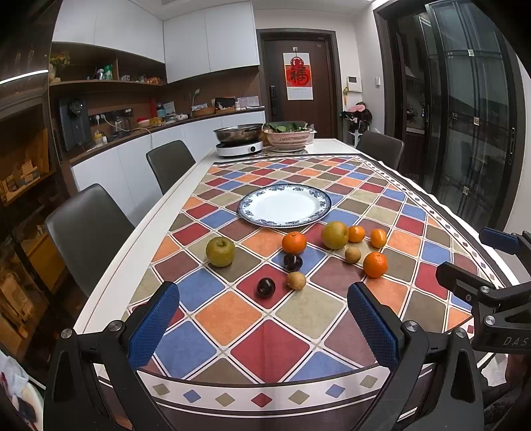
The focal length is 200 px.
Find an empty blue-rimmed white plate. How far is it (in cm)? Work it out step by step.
Position in the image: (284, 206)
Edge pixels: (239, 200), (329, 211)
Apparent size = sqrt((329 - 239)**2 + (211 - 200)**2) = 91 px
True size ~ 21.7 cm
Distance from the camera = focal length * true size / apparent size = 200 * 21.7 / 91 = 47.7 cm
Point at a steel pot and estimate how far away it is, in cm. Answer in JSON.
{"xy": [240, 139], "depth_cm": 92.9}
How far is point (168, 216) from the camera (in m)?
0.502
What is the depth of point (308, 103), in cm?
220.4
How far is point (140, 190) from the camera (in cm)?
116.6
